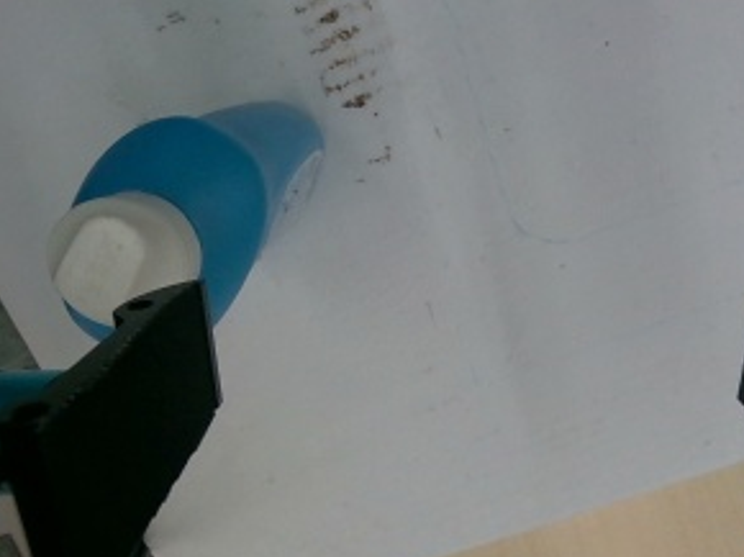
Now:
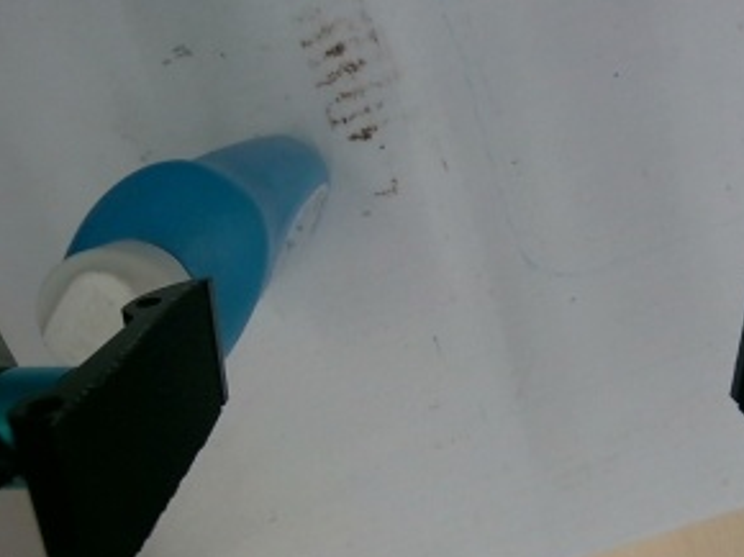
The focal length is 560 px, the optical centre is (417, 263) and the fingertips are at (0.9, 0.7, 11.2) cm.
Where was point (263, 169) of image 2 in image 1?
[260, 131]
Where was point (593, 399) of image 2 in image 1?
[583, 363]
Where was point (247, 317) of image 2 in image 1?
[245, 275]
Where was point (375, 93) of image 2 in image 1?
[369, 60]
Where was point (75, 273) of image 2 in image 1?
[84, 219]
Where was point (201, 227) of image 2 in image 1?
[204, 180]
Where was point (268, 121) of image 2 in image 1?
[262, 87]
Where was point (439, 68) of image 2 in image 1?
[433, 35]
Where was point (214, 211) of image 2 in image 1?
[216, 166]
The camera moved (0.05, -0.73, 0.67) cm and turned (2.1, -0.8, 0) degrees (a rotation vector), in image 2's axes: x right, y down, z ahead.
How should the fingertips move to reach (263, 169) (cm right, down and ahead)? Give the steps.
In image 1: (260, 131)
Lens distortion: small
Without the rotation = (260, 131) rotated by (-2.1, 0.8, 0) degrees = (270, 153)
Shift in y = 153 − 169 = -16 px
Pixels from centre = 153 − 263 = -110 px
Depth = (focal length × move down − pixels from centre × move ahead) / shift = (560 × (-0.73) − (-110) × 0.67) / (-16) = (-408.8 − (-73.7)) / (-16) = -335.1 / (-16) = 20.9 cm
Right of the camera = (x − centre x) × depth / focal length = (263 − 417) × 20.9 / 560 = -5.7 cm
Down from the camera = (y − centre y) × depth / focal length = (169 − 263) × 20.9 / 560 = -3.5 cm
From the fingertips = (right, down, depth) − fingertips = (-5.7, -3.5, 20.9) − (0.9, 0.7, 11.2) = (-6.6, -4.2, 9.7) cm
If I closed now, would that point be between the fingertips? no
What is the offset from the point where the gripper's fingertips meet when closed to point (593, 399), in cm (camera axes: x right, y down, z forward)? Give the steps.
In image 1: (583, 363)
Lens distortion: small
Without the rotation = (583, 363) rotated by (-2.1, 0.8, 0) degrees = (593, 385)
Shift in y = 385 − 399 = -14 px
Pixels from centre = 385 − 263 = 122 px
Depth = (focal length × move down − pixels from centre × move ahead) / shift = (560 × (-0.73) − 122 × 0.67) / (-14) = (-408.8 − 81.74) / (-14) = -490.54 / (-14) = 35.0 cm
Right of the camera = (x − centre x) × depth / focal length = (593 − 417) × 35.0 / 560 = 11.0 cm
Down from the camera = (y − centre y) × depth / focal length = (399 − 263) × 35.0 / 560 = 8.5 cm
From the fingertips = (right, down, depth) − fingertips = (11.0, 8.5, 35.0) − (0.9, 0.7, 11.2) = (10.1, 7.8, 23.8) cm
If I closed now, would that point be between the fingertips? no
